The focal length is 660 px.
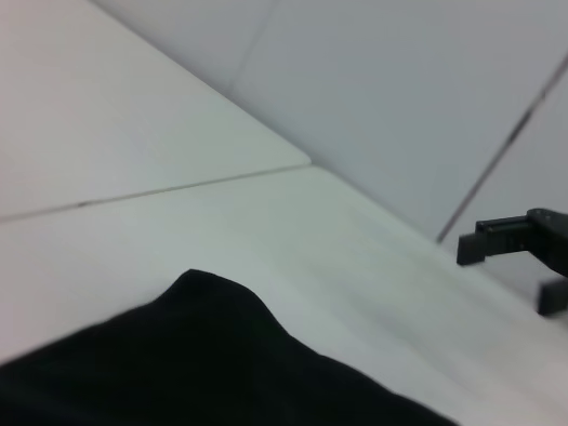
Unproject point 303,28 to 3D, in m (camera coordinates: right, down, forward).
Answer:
(0.027, -0.262, 0.943)

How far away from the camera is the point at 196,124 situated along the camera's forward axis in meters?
0.811

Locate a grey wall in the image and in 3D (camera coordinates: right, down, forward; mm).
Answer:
(409, 54), at (165, -210, 885)

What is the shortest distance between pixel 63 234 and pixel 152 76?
46.8 cm

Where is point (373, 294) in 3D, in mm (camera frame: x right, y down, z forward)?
(87, 80, 643)

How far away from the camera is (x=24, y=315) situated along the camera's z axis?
1.228 feet

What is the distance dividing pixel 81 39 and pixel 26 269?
52.9cm

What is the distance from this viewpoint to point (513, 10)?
2.716 ft

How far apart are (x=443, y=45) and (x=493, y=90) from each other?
8.7cm

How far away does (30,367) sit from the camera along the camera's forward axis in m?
0.337

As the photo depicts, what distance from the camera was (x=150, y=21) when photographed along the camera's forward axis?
1046 mm

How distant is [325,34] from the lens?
0.931 meters

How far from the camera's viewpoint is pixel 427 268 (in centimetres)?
78.6

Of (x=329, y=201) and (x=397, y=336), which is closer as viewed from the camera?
(x=397, y=336)

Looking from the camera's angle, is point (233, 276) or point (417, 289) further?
point (417, 289)

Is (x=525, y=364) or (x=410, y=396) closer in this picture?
(x=410, y=396)

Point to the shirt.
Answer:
(193,388)

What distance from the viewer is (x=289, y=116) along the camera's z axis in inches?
38.10

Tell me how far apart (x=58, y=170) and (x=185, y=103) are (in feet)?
1.125
